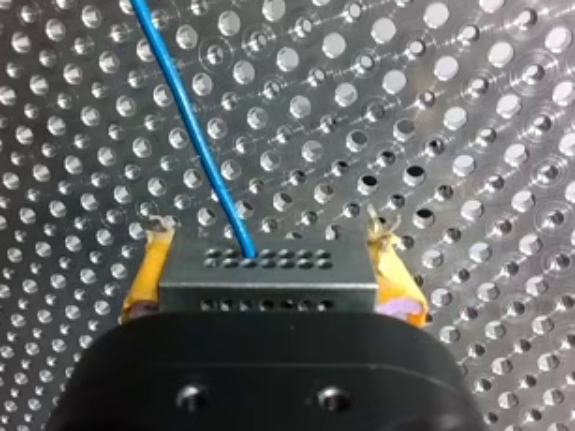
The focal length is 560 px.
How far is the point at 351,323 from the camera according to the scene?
0.089m

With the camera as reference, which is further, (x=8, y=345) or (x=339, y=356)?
(x=8, y=345)

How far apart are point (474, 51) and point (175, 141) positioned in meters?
0.135

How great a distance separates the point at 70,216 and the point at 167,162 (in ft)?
0.218

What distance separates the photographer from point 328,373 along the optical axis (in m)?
0.079

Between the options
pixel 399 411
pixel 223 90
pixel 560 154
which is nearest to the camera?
pixel 399 411

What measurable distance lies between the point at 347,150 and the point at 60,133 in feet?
0.465

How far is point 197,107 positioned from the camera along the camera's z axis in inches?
9.95

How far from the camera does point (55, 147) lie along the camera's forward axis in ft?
0.911

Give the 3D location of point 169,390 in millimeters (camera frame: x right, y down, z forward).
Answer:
(-16, 24, 75)

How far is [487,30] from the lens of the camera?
21.4 cm

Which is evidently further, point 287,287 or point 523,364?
point 523,364

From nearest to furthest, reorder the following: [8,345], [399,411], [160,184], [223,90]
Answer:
[399,411] → [223,90] → [160,184] → [8,345]

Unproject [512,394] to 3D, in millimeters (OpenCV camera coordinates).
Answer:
(108, 86, 274)

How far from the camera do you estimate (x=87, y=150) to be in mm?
274

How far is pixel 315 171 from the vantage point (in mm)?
252

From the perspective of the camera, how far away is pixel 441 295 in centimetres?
26.3

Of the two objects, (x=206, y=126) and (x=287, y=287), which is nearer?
(x=287, y=287)

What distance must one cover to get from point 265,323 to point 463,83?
0.551 ft

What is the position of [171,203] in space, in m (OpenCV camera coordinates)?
(-0.058, -0.006, 0.276)

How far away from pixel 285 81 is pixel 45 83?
119 mm

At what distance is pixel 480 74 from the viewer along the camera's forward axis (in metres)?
0.220

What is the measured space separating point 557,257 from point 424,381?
19.0 cm
